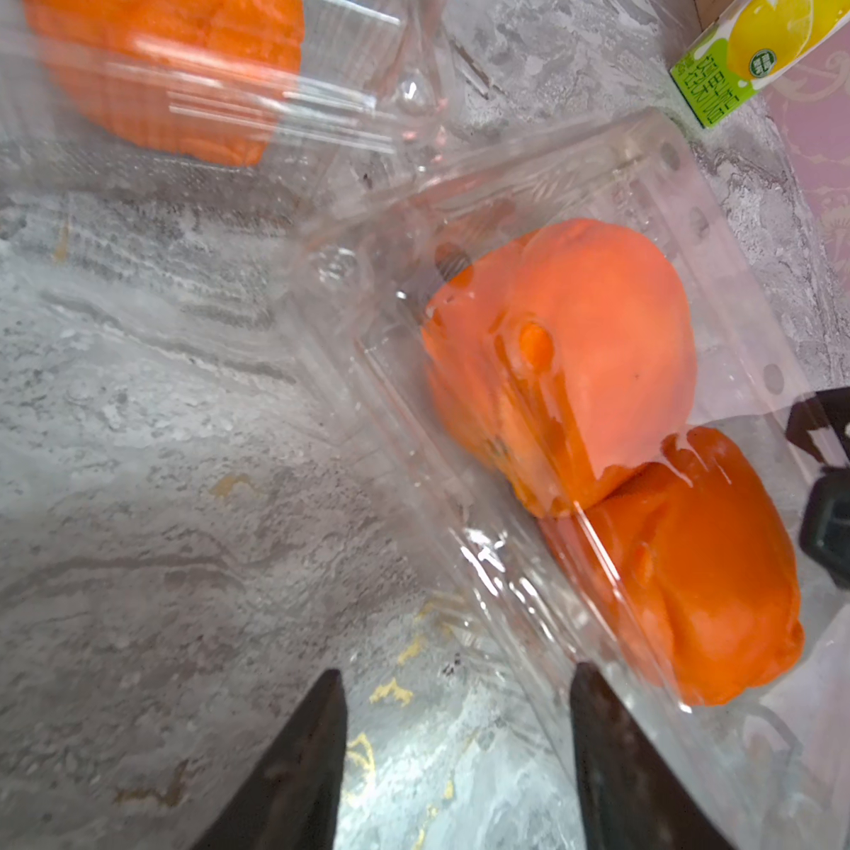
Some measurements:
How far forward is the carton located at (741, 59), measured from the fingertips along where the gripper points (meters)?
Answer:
approximately 0.274 m
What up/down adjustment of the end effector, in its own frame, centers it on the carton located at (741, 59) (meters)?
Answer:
0.137 m up
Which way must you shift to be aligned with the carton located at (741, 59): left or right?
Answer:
right
